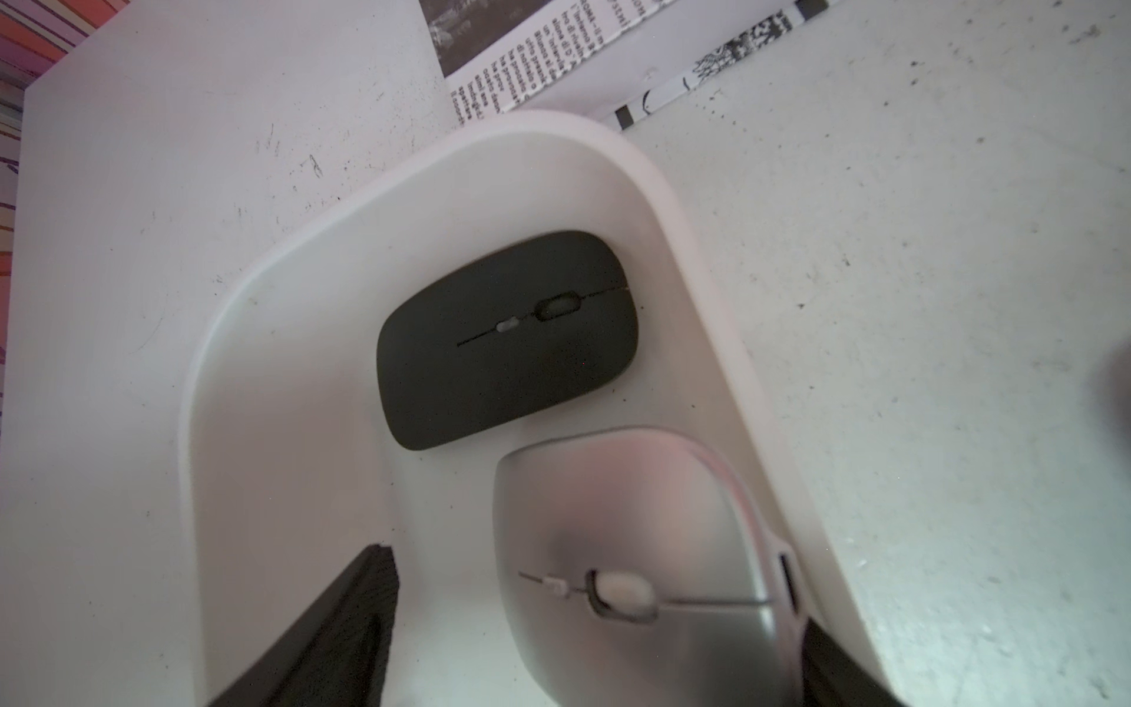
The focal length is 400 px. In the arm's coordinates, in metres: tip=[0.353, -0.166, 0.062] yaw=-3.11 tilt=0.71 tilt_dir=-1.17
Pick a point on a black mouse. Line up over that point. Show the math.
Black mouse: pixel (516, 334)
Where the gripper would land: (568, 571)
Gap right in the picture ≈ -0.027 m
Gap up in the picture ≈ 0.062 m
Picture right, in the arm's axes = (cos(yaw), sin(yaw)) = (cos(-3.11), sin(-3.11)) = (-1.000, -0.032)
Picture up, in the arm's axes = (-sin(yaw), cos(yaw)) = (0.032, -1.000)
Move = gap right × picture right + gap up × picture up = -0.027 × (-1.000, -0.032) + 0.062 × (0.032, -1.000) = (0.029, -0.061) m
New position = tip + move = (0.353, -0.166) + (0.029, -0.061) = (0.382, -0.227) m
Distance to move = √(0.029² + (-0.061)²) = 0.068 m
Lined up before the move (within 0.02 m)? 0.068 ≥ 0.02, so no
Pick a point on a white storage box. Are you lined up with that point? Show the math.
White storage box: pixel (304, 484)
Where the gripper would land: (568, 571)
Gap right in the picture ≈ -0.109 m
Gap up in the picture ≈ 0.012 m
Picture right, in the arm's axes = (cos(yaw), sin(yaw)) = (cos(-3.11), sin(-3.11)) = (-1.000, -0.032)
Picture up, in the arm's axes = (-sin(yaw), cos(yaw)) = (0.032, -1.000)
Move = gap right × picture right + gap up × picture up = -0.109 × (-1.000, -0.032) + 0.012 × (0.032, -1.000) = (0.109, -0.009) m
New position = tip + move = (0.353, -0.166) + (0.109, -0.009) = (0.462, -0.175) m
Distance to move = √(0.109² + (-0.009)²) = 0.109 m
Lined up (within 0.02 m)? 0.109 ≥ 0.02, so no
